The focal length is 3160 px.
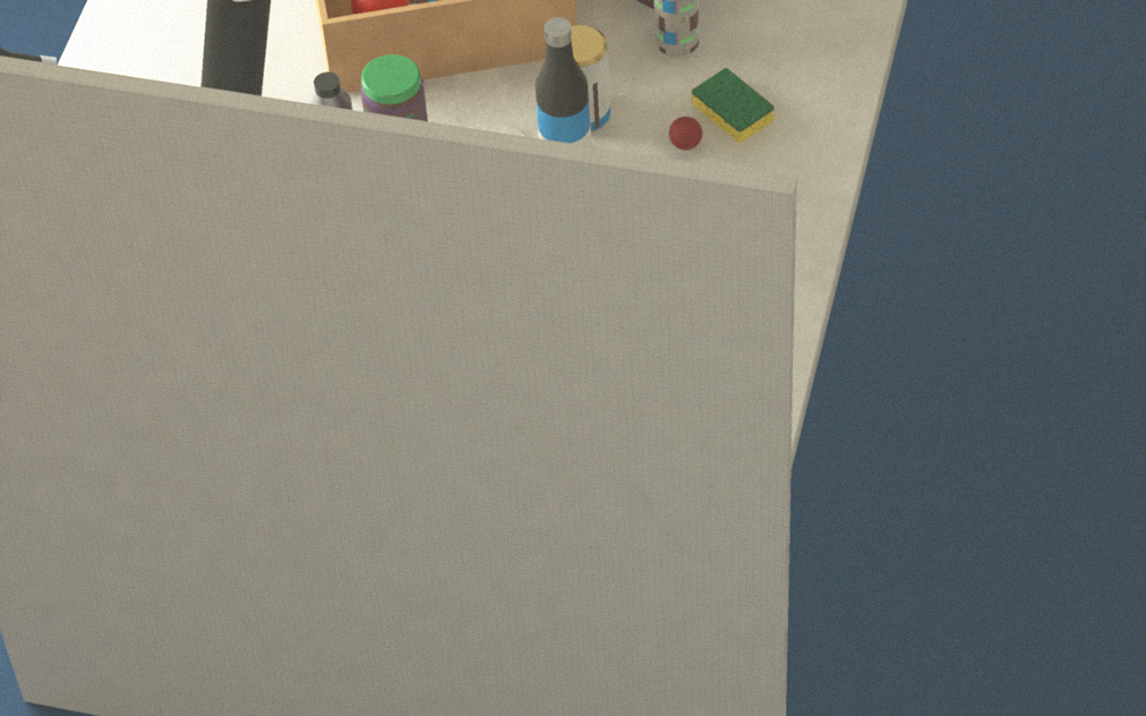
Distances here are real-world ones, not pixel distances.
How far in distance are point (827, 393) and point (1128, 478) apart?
0.43 meters

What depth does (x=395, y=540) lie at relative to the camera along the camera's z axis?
3.60 m

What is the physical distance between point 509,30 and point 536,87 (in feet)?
0.63

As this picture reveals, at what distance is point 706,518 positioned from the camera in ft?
11.22

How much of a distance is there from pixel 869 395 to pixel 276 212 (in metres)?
1.40

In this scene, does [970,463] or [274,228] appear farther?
[970,463]

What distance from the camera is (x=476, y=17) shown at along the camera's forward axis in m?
3.72

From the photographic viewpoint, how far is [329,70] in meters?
3.75

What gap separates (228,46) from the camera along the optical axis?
332.7 centimetres

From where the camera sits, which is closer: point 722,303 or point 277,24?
point 722,303

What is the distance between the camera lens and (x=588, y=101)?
360.4 centimetres

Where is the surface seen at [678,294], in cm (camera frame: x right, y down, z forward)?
(10.4, -6.2, 312.8)

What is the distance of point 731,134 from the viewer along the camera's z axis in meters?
3.70

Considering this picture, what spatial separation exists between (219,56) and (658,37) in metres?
0.65

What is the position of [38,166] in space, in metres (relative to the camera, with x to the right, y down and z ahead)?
(-0.544, -0.194, 3.216)

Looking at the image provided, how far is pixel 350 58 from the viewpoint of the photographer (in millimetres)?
3738

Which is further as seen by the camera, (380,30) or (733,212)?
(380,30)
